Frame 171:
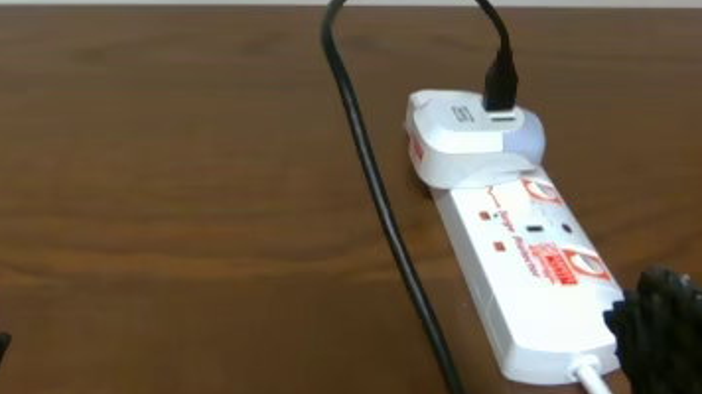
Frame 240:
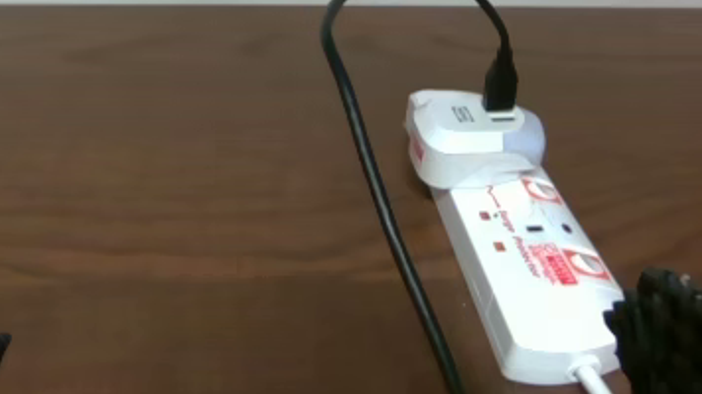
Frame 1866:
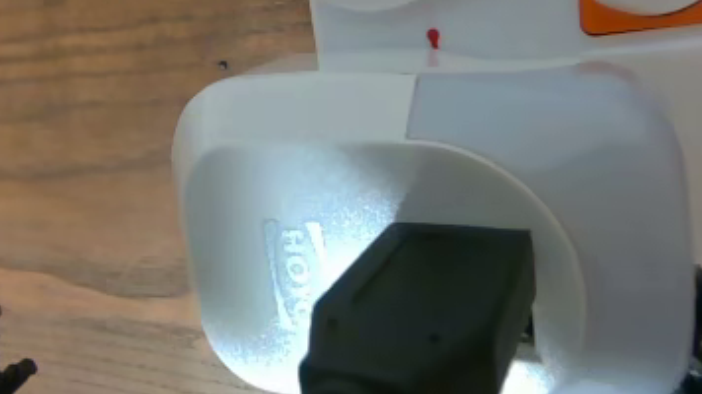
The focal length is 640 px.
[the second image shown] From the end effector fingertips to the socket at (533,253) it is 9.7 inches.
